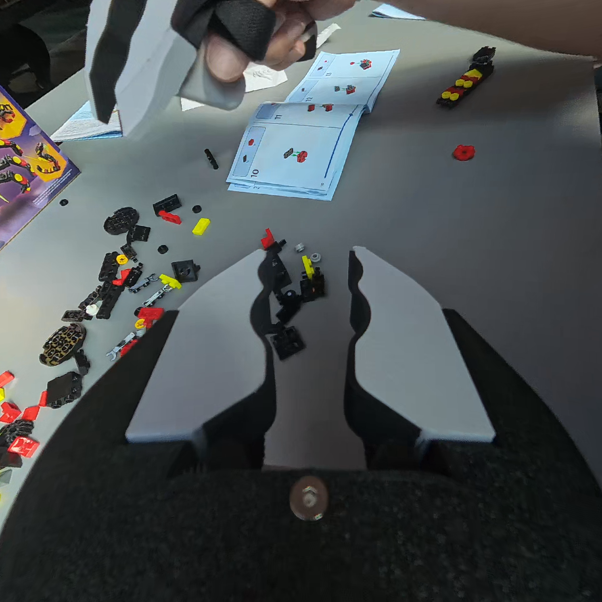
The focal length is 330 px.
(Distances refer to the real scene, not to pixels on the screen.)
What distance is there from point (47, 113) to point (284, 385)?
582 mm

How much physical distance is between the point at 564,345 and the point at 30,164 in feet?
1.530

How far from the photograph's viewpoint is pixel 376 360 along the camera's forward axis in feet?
0.256

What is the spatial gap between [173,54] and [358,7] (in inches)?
19.64

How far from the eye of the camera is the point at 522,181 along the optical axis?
227mm

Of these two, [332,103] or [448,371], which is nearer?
[448,371]

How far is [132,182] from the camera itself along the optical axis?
0.338 m

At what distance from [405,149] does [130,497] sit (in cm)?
29.9

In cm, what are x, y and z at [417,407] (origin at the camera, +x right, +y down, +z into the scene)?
(2.4, 2.1, 6.8)

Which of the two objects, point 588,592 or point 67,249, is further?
point 67,249

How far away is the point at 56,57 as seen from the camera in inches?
121.56

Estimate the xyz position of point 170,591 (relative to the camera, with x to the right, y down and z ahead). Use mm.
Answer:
(-16, 36, 44)

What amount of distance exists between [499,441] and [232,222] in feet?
0.820

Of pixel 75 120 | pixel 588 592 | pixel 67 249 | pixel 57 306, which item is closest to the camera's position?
pixel 588 592

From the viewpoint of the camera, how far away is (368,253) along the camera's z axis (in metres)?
0.116

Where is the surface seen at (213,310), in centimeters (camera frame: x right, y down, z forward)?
(-2.4, 0.2, 9.3)

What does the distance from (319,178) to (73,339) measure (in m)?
0.219

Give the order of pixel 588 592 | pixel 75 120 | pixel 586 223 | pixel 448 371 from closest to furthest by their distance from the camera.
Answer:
pixel 588 592 → pixel 448 371 → pixel 586 223 → pixel 75 120

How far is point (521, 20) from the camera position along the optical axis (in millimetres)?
201

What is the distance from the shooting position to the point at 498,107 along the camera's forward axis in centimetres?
27.5

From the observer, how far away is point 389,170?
26.5cm

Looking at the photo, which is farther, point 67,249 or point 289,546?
point 67,249

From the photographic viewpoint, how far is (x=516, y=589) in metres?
0.043
